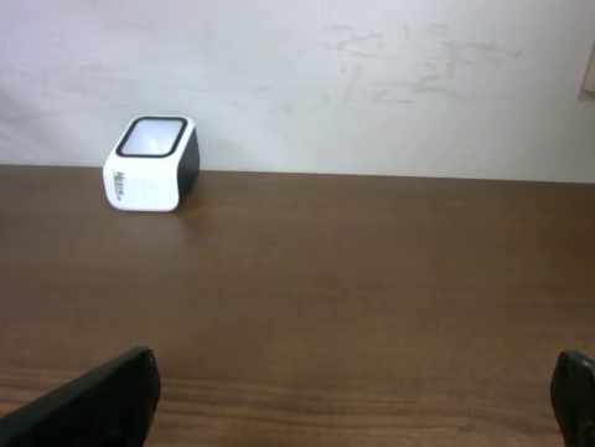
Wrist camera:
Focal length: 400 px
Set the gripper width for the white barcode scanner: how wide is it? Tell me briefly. Width-wise, the white barcode scanner comes in at 12 centimeters.
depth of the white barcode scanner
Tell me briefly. Along the camera's viewing axis, the white barcode scanner is 48 centimeters out.
